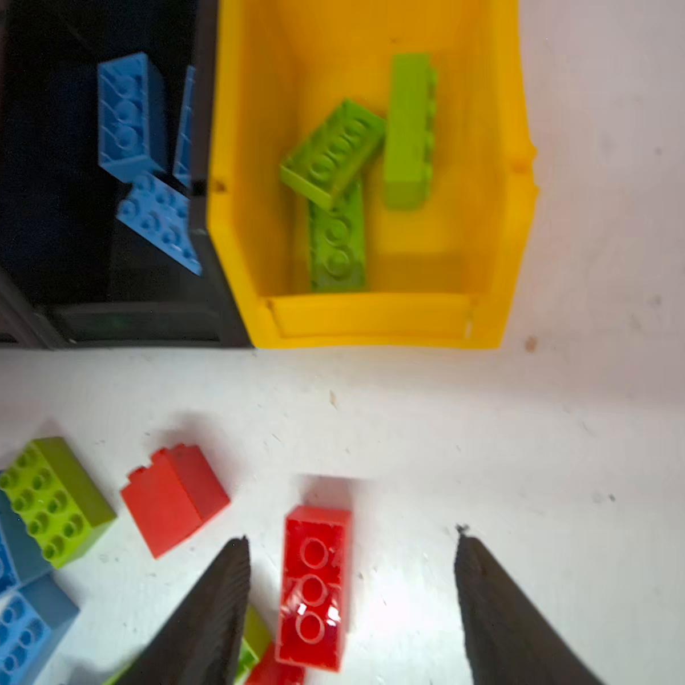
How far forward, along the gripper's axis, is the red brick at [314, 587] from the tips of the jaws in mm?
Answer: 56mm
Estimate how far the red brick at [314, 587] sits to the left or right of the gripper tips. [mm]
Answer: Left 15mm
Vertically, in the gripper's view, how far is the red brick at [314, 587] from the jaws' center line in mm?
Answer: Down 98mm
